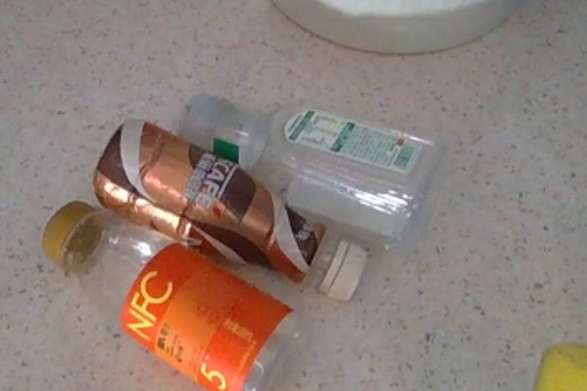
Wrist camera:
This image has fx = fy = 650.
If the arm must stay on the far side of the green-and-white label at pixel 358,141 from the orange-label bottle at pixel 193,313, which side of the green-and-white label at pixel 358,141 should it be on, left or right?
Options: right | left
right
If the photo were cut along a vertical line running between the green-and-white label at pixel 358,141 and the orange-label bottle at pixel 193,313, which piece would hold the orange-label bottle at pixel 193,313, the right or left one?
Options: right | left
left
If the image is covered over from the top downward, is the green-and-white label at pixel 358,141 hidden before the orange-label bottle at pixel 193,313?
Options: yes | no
yes
